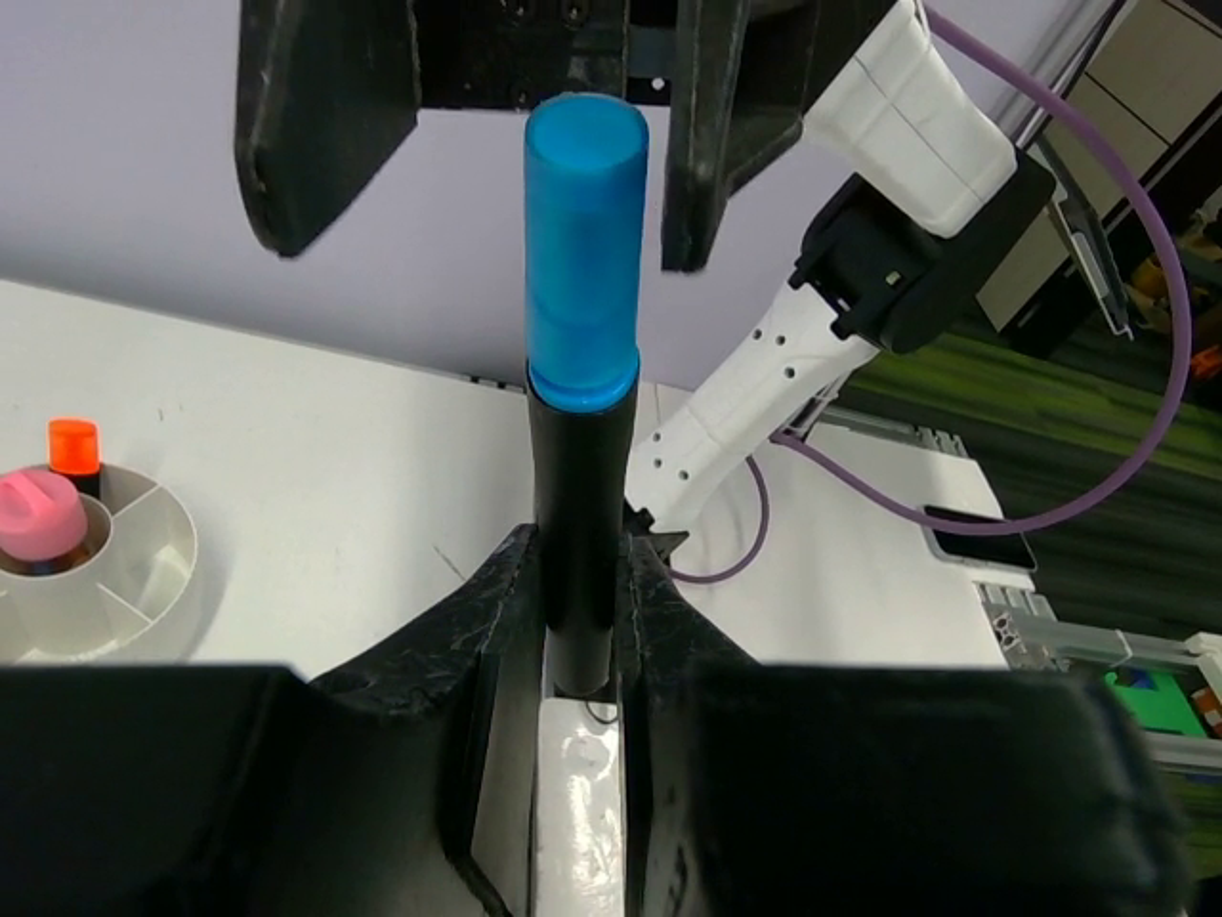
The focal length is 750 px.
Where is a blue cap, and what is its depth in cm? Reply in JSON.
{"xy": [587, 142], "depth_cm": 8.7}
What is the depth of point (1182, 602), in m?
2.42
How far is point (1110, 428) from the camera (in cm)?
302.8
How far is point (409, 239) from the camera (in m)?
0.72
